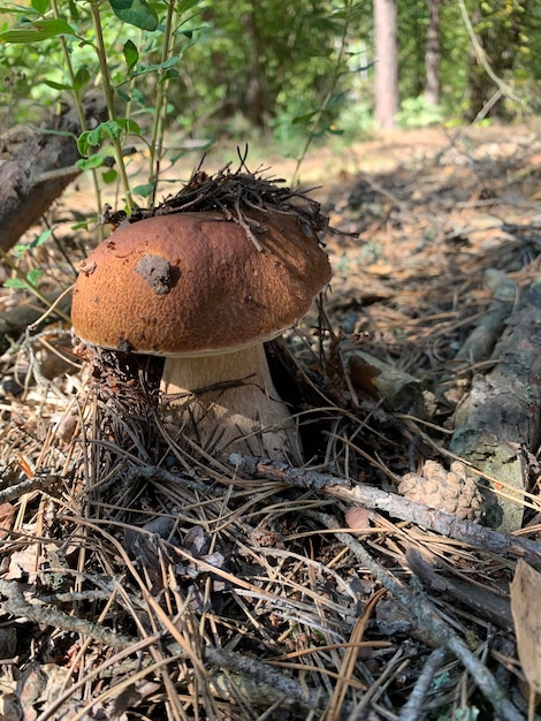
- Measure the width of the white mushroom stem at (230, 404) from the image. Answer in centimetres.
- 6.1 cm.
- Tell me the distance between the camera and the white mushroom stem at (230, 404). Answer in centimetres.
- 35.0 cm.
